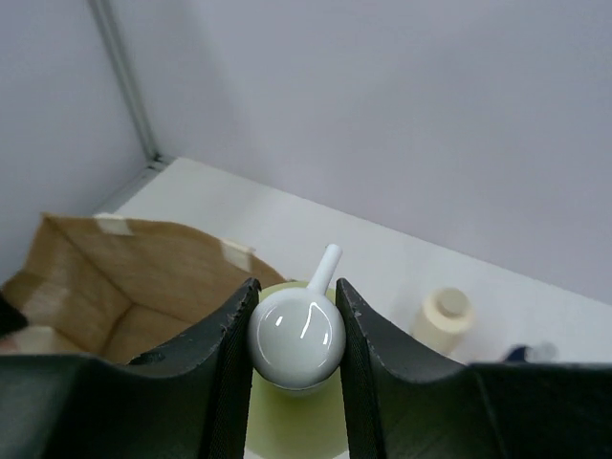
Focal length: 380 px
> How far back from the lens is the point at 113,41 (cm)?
75.3
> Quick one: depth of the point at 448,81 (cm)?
53.6
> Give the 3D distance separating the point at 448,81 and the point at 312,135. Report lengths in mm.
264
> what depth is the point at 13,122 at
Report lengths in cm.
65.9
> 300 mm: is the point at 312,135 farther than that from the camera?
Yes
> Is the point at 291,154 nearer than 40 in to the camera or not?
Yes
